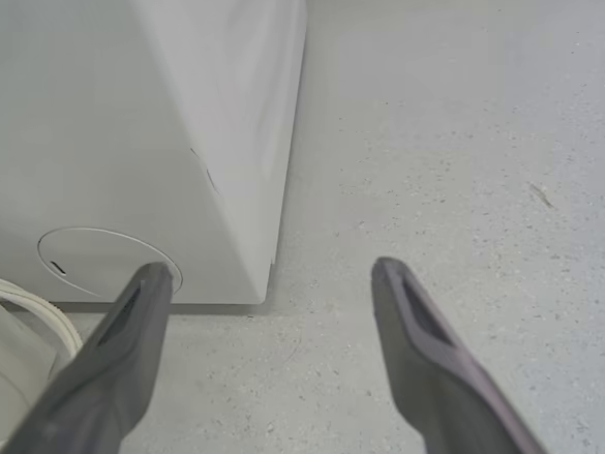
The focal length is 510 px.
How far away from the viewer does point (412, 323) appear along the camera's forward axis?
0.09 meters

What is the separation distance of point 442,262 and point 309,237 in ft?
0.39

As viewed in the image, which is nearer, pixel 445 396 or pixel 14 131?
pixel 445 396

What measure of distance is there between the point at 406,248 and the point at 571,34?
362 millimetres

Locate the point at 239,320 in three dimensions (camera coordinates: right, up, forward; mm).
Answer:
(-55, -79, 436)

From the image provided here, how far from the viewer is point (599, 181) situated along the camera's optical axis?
1.556ft

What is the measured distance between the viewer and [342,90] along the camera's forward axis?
1.985 feet

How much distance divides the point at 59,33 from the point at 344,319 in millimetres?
303

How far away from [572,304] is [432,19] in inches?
16.57

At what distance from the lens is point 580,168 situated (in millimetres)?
486

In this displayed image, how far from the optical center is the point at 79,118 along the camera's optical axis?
0.25m

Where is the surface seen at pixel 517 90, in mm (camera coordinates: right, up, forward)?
(231, 148, 561)

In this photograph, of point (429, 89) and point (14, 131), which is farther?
point (429, 89)

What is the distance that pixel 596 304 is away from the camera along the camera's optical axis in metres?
0.41

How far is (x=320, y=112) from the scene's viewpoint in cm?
58.7

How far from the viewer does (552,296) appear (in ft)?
1.36

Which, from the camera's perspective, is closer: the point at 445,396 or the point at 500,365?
the point at 445,396

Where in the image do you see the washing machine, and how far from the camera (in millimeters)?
(78, 40), 214 millimeters
